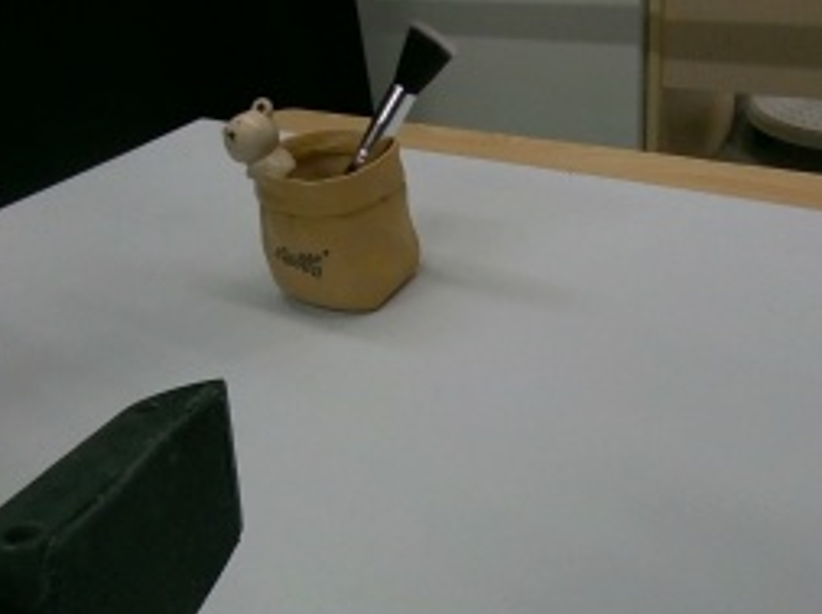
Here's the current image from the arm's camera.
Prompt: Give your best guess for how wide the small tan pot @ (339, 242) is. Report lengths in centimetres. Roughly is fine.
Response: 7 centimetres

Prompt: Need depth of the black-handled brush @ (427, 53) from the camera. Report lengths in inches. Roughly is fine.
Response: 13 inches

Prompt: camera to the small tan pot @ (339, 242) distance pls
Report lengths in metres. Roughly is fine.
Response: 0.35 metres

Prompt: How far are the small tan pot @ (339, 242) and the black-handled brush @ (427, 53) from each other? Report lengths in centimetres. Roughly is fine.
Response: 10 centimetres

